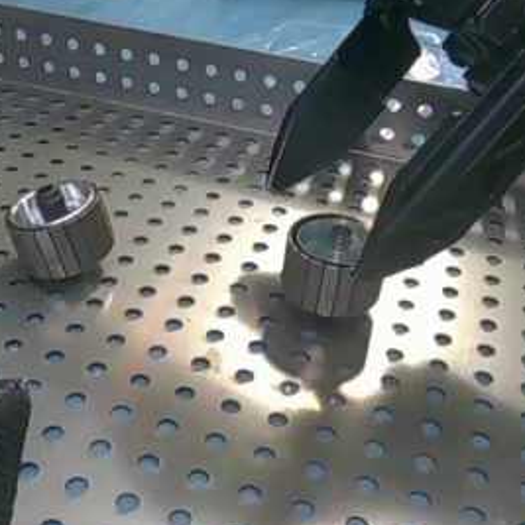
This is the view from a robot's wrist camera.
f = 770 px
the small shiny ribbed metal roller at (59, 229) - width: 34 millimetres.
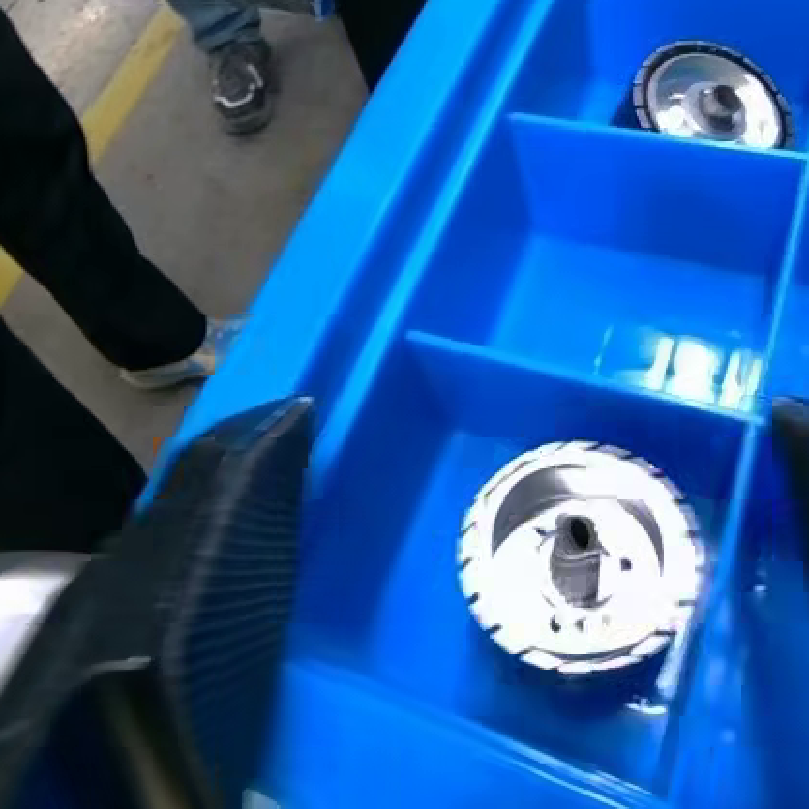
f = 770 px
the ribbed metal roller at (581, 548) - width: 34 millimetres.
